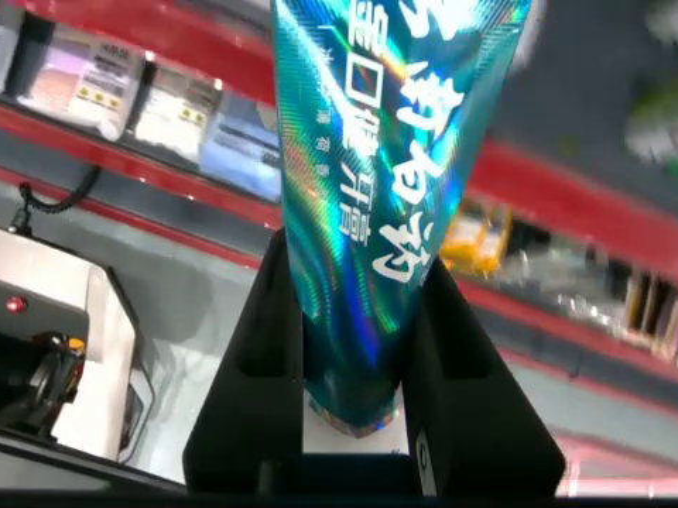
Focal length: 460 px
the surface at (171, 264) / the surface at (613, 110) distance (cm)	99.7
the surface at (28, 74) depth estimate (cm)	59.6
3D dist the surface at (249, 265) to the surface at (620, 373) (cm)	105.8
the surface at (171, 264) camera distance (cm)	111.1
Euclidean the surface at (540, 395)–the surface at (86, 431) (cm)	112.1
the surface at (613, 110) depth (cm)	31.9
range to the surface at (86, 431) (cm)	84.9
